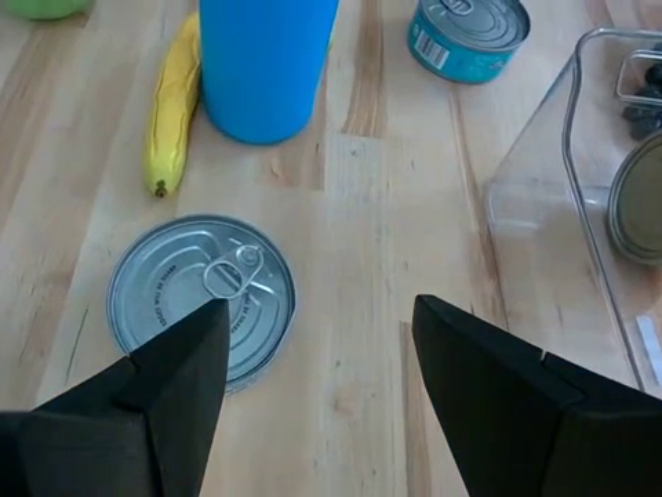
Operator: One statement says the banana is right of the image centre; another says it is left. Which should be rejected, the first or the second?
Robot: the first
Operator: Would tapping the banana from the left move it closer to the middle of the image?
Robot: yes
